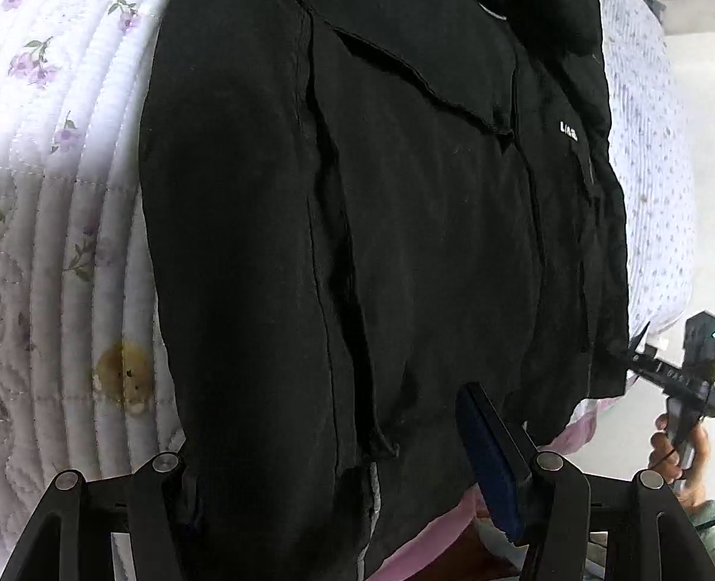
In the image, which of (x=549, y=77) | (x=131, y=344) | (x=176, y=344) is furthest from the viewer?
(x=549, y=77)

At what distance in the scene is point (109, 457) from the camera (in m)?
0.102

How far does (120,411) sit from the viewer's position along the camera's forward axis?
0.105m

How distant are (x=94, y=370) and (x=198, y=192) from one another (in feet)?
0.241

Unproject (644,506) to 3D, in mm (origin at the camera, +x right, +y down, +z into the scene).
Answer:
(58, 44, 48)

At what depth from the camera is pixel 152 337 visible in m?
0.112

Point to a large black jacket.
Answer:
(371, 217)

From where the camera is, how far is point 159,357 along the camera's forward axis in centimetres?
11.4

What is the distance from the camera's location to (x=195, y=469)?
0.236 feet

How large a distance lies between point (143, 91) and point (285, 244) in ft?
0.269

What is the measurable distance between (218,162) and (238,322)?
4.0 centimetres

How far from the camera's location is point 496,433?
3.27 inches

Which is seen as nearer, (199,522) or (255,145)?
(199,522)

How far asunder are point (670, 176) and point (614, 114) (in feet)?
0.736

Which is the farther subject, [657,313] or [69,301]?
[657,313]

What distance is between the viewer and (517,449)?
76mm

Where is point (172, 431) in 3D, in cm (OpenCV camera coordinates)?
(-6.9, 5.2, 11.8)

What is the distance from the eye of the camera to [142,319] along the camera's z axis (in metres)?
0.110
